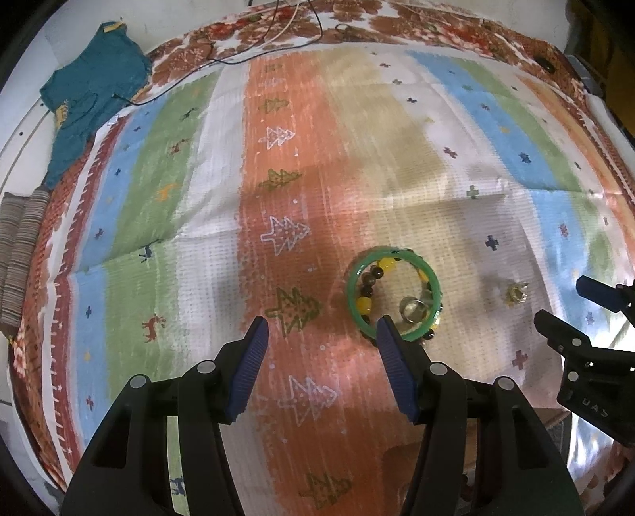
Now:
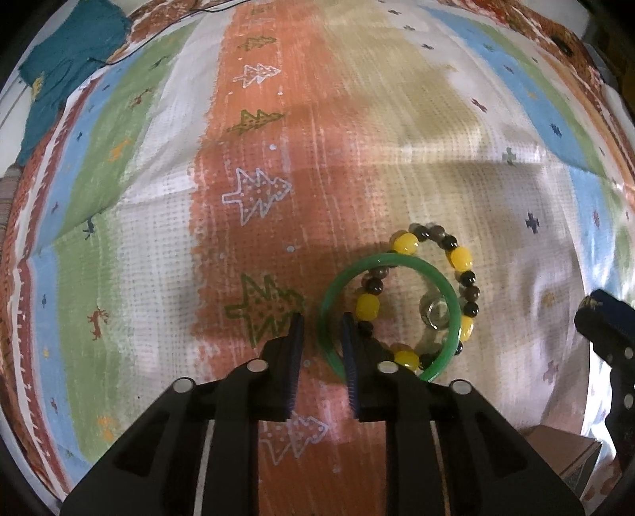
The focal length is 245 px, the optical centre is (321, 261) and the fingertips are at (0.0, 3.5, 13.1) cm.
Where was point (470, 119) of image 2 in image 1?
[439, 167]
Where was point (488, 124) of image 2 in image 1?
[454, 170]
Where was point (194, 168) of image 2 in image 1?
[239, 215]
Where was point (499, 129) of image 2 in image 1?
[465, 171]
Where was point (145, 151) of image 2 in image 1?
[193, 196]
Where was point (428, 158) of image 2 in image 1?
[405, 203]
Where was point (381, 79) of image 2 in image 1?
[373, 139]
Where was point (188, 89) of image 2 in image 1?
[222, 145]
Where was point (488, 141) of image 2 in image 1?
[453, 183]
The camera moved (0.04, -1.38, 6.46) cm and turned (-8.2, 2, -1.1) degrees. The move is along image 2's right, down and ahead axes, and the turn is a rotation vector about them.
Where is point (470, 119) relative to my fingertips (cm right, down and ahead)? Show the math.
Match in image 1: (439, 167)
Lens distortion: too large to triangulate
Depth ≈ 14.5 cm
Right of the camera ≈ 12.0 cm
Down from the camera ≈ -11.5 cm
Offset = (right, down, depth) - fingertips = (12.0, -11.5, 14.5) - (0.0, 3.5, 13.1) = (12.0, -15.0, 1.4) cm
If I closed now, would that point be between the fingertips? no
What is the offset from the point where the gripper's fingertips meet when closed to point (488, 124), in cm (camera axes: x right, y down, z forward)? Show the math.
Match in image 1: (454, 170)
Lens distortion: too large to triangulate
Depth ≈ 14.4 cm
Right of the camera ≈ 13.9 cm
Down from the camera ≈ -11.4 cm
Offset = (right, down, depth) - fingertips = (13.9, -11.4, 14.4) - (0.0, 3.5, 13.1) = (13.9, -14.9, 1.3) cm
If I closed now, would that point be between the fingertips? no
